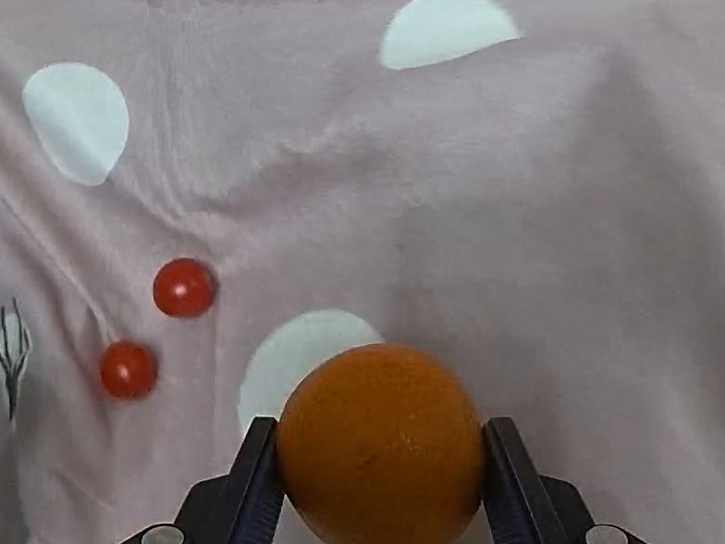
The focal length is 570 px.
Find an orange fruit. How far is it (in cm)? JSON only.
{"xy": [378, 434], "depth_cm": 10.4}
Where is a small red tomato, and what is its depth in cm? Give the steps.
Pixel: (183, 288)
Endpoints: (184, 258), (184, 317)
Span in the image = 317 - 258 = 59 px
Real span ~ 2.7 cm
Distance from the camera = focal length * real span / span in the image = 570 * 2.7 / 59 = 26.1 cm
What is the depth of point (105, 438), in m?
0.232
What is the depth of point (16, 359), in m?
0.252
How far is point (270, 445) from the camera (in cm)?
11.2
